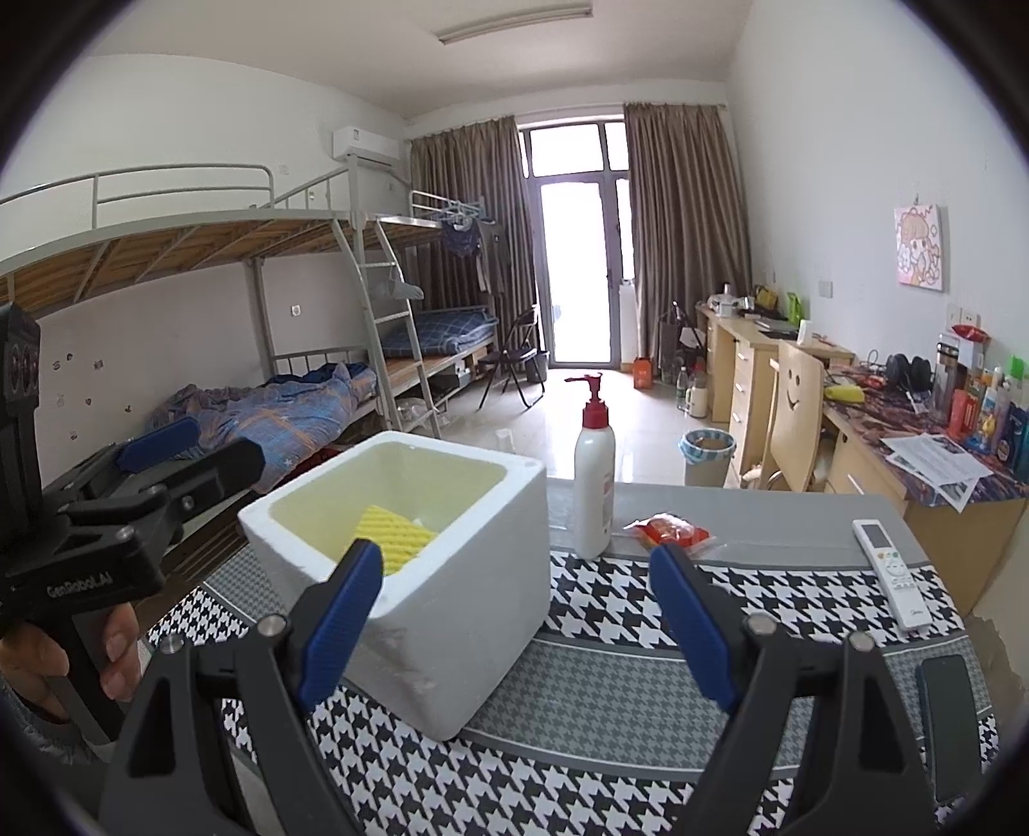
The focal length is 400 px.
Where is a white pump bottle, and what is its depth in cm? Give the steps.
Pixel: (595, 489)
Edges: (573, 467), (615, 465)
Span in the image = √((615 - 573)² + (467 - 465)²) = 42 px
Actual span ≈ 4.3 cm
Depth = focal length × actual span / span in the image = 400 × 4.3 / 42 = 41.0 cm
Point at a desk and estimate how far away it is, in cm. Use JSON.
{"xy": [611, 676], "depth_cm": 27.7}
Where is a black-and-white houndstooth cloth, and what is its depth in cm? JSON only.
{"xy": [759, 599], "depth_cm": 31.9}
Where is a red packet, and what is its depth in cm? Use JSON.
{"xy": [669, 531], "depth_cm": 40.7}
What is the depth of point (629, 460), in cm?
218.3
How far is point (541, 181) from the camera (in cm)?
339.9
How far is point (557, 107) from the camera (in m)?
2.895
